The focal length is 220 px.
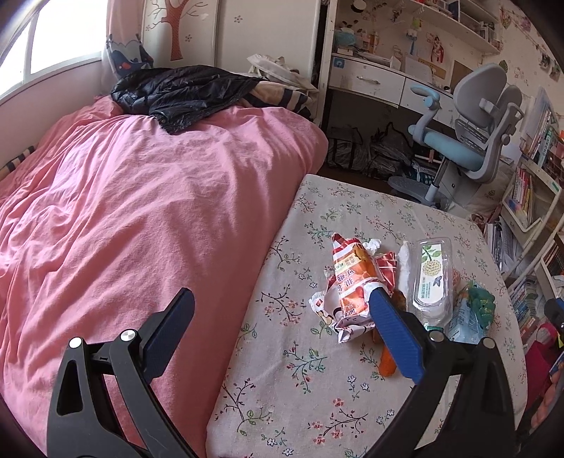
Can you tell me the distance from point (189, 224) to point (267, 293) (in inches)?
4.77

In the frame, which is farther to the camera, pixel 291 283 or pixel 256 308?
pixel 291 283

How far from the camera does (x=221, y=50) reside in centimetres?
90.3

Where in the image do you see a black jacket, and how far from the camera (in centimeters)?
(183,92), 58.6 centimeters

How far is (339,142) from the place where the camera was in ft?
4.500

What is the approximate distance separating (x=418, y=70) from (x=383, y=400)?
6.015 feet

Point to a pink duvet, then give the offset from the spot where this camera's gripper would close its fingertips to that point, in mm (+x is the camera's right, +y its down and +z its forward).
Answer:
(123,211), offset (-200, -57, 94)

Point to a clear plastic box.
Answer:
(432, 282)

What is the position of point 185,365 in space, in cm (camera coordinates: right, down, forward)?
(-8.1, 11.7, 14.6)

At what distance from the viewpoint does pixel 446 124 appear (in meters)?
0.884

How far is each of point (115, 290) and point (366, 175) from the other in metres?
1.568

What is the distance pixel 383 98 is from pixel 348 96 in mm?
537

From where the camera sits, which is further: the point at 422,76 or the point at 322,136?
the point at 422,76

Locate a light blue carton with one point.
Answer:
[465, 322]

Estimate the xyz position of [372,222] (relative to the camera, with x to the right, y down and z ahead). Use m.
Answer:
(0.165, -0.012, 0.368)

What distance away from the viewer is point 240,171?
34.2 centimetres

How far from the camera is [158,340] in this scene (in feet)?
0.229

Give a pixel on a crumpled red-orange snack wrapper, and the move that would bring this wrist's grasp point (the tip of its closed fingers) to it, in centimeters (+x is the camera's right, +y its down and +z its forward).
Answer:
(349, 282), offset (7.9, 2.6, 10.4)

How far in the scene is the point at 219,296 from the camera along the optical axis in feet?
0.683

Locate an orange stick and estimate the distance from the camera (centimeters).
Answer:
[388, 363], 17.4 centimeters

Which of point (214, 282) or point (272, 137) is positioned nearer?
point (214, 282)

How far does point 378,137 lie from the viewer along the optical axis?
4.675 ft

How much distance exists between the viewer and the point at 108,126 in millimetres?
523
